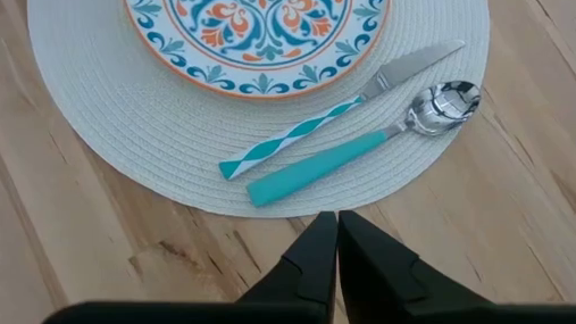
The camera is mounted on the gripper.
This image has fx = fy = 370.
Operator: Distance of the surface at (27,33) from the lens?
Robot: Somewhere near 27.4 centimeters.
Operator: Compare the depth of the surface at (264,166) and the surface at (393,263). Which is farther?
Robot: The surface at (264,166), by depth.
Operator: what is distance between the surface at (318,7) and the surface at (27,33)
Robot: 22.0 centimeters or so.
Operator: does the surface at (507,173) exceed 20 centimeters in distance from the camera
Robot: Yes
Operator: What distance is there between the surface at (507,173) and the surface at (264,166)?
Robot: It comes to 19.6 centimeters.
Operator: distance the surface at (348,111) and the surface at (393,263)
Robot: The distance is about 22.1 centimeters.
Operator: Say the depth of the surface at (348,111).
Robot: 28.1 centimeters, roughly.
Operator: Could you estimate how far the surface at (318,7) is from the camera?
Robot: I'd estimate 29.2 centimeters.
